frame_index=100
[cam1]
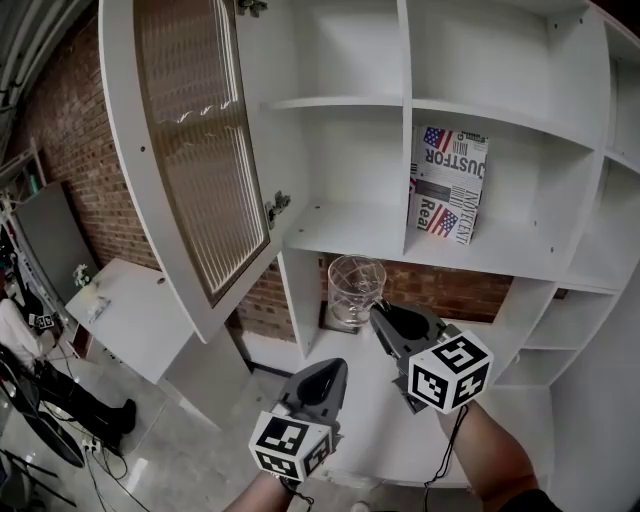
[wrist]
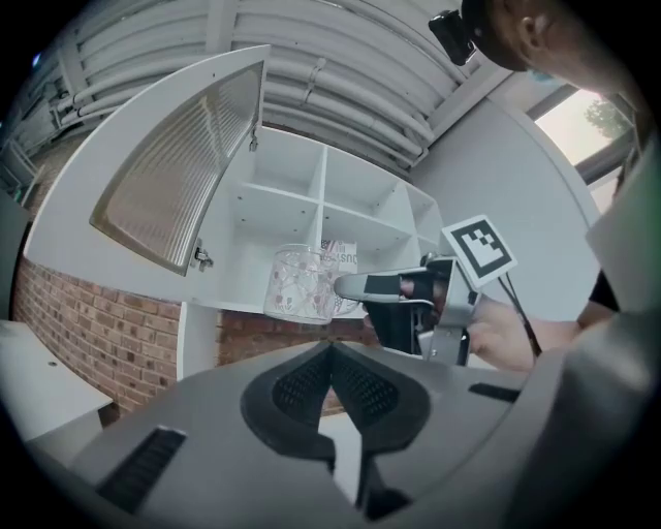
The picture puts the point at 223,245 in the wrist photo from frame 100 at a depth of 44.3cm.
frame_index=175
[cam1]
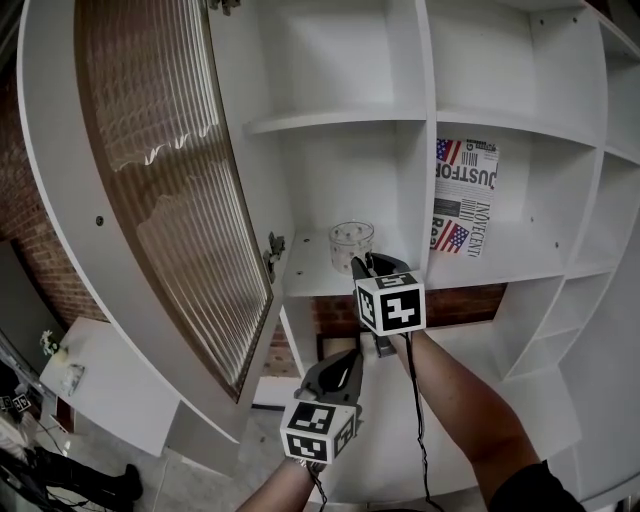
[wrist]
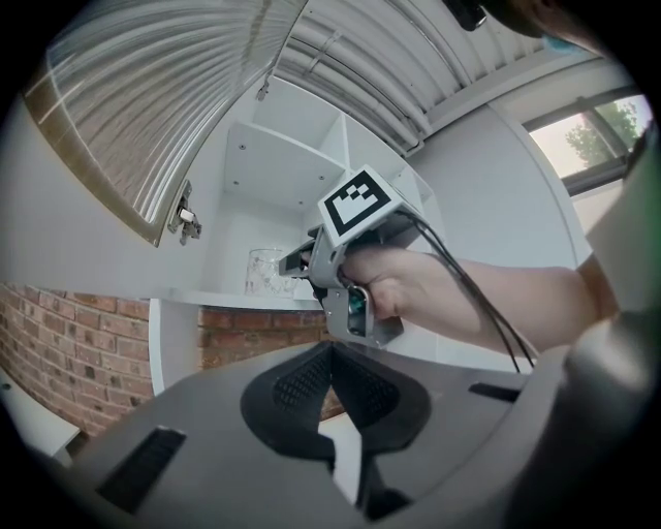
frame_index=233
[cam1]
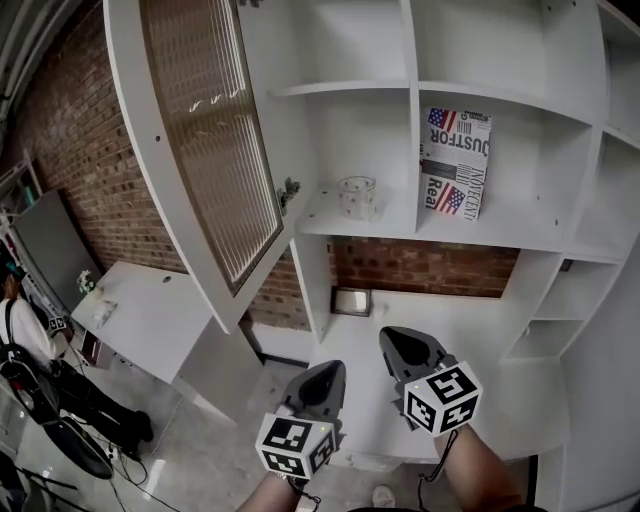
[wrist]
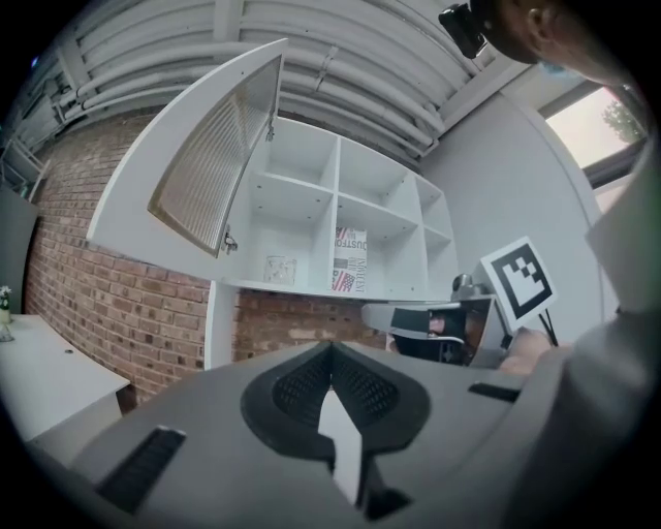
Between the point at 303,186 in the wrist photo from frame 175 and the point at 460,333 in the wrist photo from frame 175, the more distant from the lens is the point at 303,186 in the wrist photo from frame 175.
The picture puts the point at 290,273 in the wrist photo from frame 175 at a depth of 20.0cm.
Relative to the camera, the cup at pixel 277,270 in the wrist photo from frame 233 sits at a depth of 58.7cm.
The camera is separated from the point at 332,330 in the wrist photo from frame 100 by 67.5cm.
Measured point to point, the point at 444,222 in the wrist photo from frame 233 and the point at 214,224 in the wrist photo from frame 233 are 103.3cm apart.
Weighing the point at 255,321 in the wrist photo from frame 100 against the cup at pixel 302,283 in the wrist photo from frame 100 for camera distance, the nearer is the cup at pixel 302,283 in the wrist photo from frame 100.
